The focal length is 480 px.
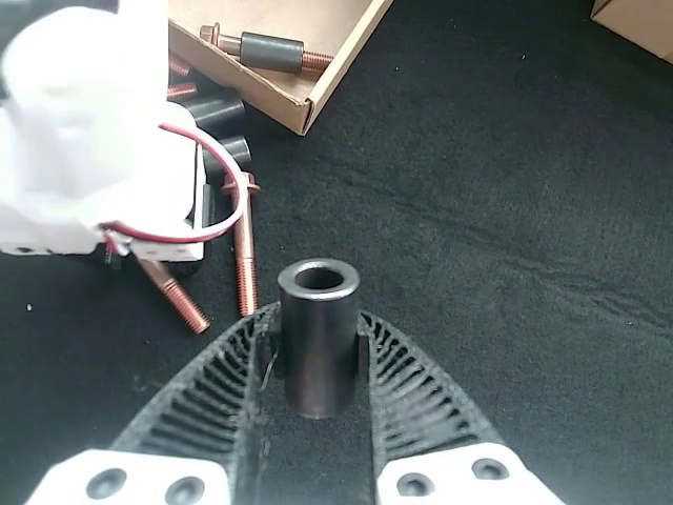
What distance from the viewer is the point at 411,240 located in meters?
0.299

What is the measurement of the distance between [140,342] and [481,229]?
0.705 ft

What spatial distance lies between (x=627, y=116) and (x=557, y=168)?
80 millimetres

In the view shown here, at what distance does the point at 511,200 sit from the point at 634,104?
13.9cm

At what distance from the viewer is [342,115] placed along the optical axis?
31.1 centimetres

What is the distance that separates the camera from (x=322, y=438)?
26.0 centimetres

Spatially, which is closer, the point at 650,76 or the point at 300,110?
the point at 300,110

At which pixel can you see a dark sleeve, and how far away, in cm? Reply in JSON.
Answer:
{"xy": [318, 352], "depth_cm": 11.9}

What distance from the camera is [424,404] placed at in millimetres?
95

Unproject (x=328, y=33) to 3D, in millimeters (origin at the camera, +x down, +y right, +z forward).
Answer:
(-142, -3, 320)

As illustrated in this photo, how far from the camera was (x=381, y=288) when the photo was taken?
287 mm

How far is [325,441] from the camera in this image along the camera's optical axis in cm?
26.0

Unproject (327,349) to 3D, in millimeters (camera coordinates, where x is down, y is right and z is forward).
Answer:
(26, -1, 119)

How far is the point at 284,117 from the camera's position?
291 mm

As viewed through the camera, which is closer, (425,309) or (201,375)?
(201,375)

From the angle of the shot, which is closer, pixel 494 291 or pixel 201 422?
pixel 201 422

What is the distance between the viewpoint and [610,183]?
0.338 m

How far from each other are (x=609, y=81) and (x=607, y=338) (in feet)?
0.639
